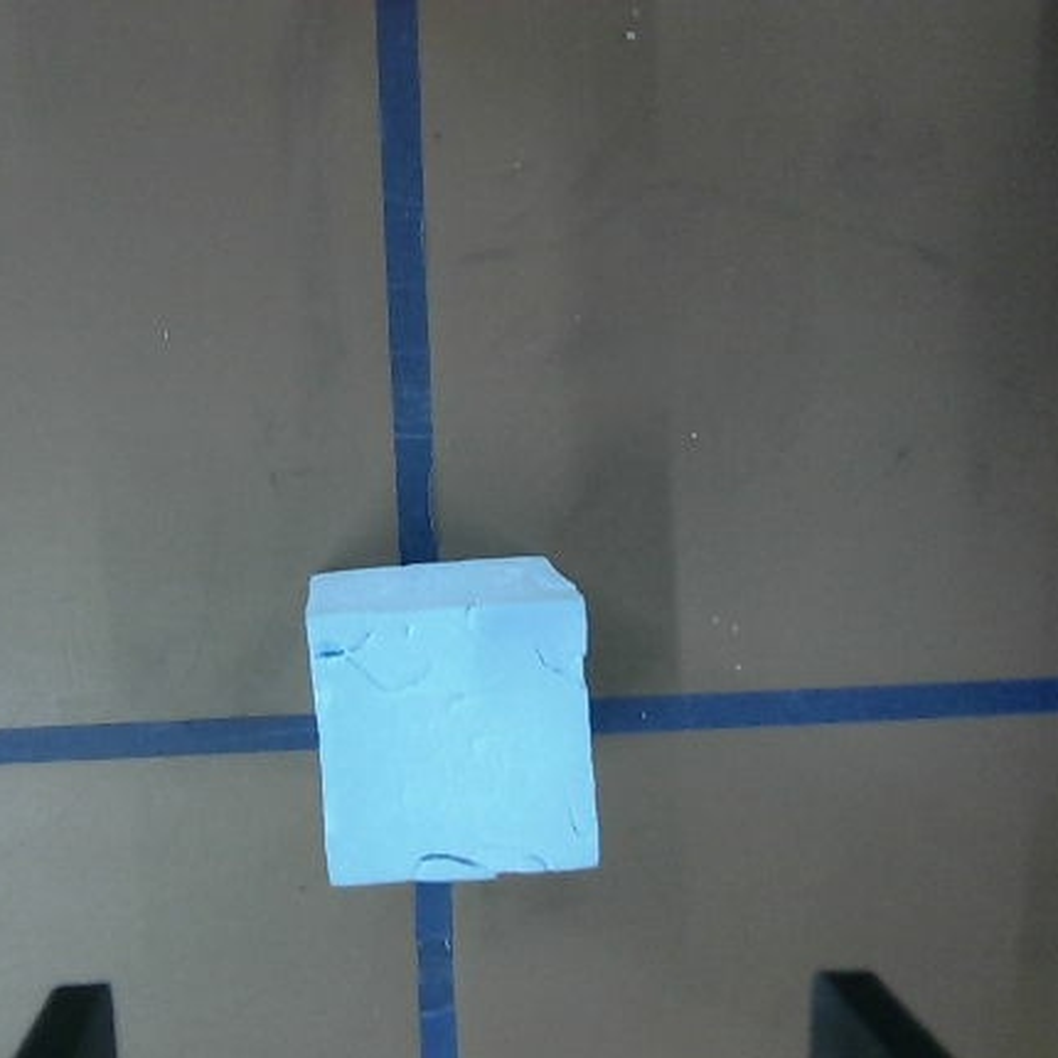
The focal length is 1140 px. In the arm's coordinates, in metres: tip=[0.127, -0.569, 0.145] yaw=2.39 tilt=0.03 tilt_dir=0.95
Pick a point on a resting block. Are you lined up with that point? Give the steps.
Resting block: pixel (451, 700)
Going straight down, the gripper lands at: (428, 804)
Gap right in the picture ~ 0.005 m
Gap up in the picture ~ 0.024 m
Picture right, in the arm's axes = (cos(yaw), sin(yaw)) = (cos(2.39), sin(2.39)) = (-0.731, 0.683)
Picture up, in the arm's axes = (-sin(yaw), cos(yaw)) = (-0.683, -0.731)
Move = gap right * picture right + gap up * picture up = 0.005 * (-0.731, 0.683) + 0.024 * (-0.683, -0.731) = (-0.020, -0.014) m
New position = tip + move = (0.127, -0.569) + (-0.020, -0.014) = (0.107, -0.583) m
Length of the move = sqrt((-0.020)**2 + (-0.014)**2) = 0.024 m
Lined up (within 0.02 m)? 0.024 >= 0.02, so no
